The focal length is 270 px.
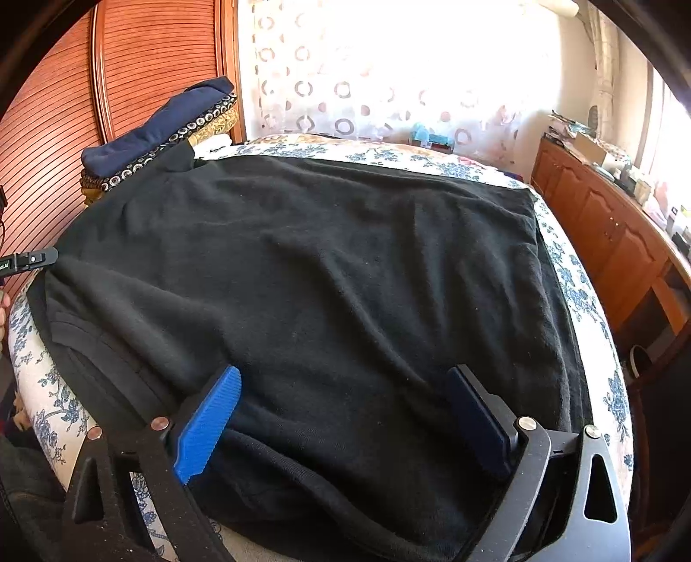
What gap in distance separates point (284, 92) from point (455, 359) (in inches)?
89.93

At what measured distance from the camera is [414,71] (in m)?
1.31

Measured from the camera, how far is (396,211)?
0.661 ft

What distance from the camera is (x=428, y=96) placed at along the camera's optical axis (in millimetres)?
1430

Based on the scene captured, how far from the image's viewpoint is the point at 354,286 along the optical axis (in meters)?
0.16

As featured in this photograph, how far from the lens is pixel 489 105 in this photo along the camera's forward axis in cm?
130.3

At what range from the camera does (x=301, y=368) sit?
125 millimetres

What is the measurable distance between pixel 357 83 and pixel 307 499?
2.14 meters

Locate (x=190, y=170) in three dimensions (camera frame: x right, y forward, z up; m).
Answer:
(-0.220, 0.314, 0.186)

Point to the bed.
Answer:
[574,294]

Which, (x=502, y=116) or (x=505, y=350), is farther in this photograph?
(x=502, y=116)

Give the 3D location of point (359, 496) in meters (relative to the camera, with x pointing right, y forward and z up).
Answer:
(0.007, 0.088, -0.080)

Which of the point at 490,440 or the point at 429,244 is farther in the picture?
the point at 429,244

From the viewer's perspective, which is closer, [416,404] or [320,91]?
[416,404]

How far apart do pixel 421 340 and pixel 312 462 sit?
0.258 feet

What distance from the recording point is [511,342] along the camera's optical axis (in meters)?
0.12

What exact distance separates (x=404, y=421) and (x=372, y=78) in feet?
6.83

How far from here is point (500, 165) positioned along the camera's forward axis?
159.3 cm
